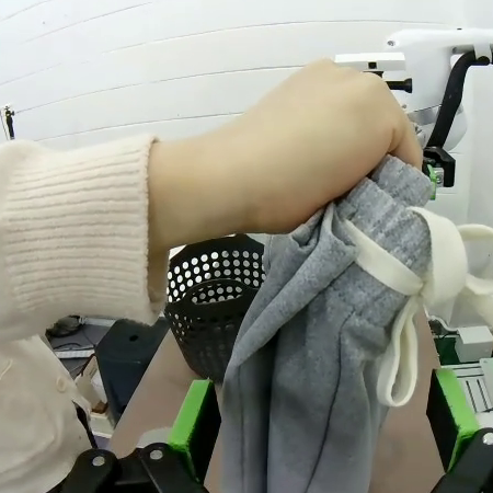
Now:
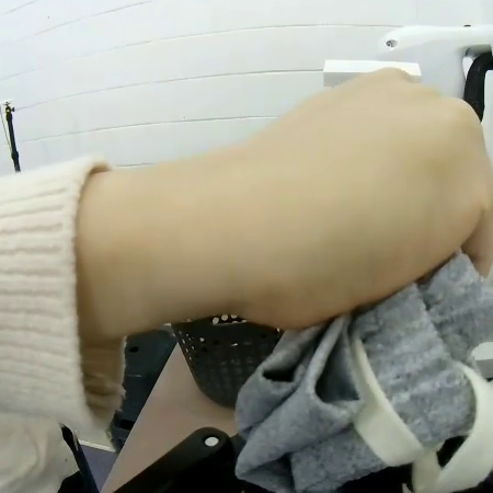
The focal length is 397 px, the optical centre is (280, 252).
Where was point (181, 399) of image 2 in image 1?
[173, 376]
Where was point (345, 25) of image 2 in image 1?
[330, 21]
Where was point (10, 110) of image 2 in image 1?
[10, 113]
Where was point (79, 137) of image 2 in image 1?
[78, 137]
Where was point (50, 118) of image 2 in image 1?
[50, 120]
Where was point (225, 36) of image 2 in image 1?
[214, 36]
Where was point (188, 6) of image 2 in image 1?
[179, 8]
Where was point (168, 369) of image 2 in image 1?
[162, 350]
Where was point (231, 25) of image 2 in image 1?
[220, 25]
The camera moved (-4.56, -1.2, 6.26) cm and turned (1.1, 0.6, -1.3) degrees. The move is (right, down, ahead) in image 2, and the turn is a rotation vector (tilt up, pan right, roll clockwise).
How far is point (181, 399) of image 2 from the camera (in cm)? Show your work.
Match in image 1: (173, 376)
Lens distortion: too large to triangulate
Depth by eye ≈ 66.8 cm
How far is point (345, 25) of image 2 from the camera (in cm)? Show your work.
Match in image 1: (330, 21)
Lens distortion: too large to triangulate
Depth by eye ≈ 136.7 cm
